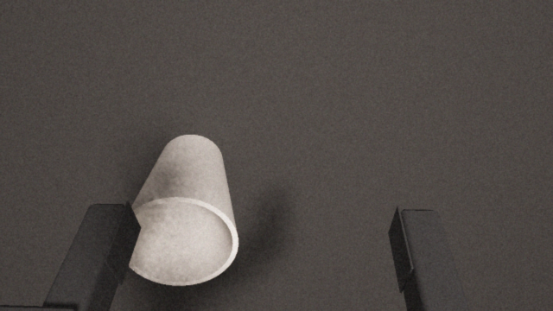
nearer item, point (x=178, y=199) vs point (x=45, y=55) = point (x=178, y=199)
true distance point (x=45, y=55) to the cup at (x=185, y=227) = 14 centimeters
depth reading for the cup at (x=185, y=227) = 27 centimeters
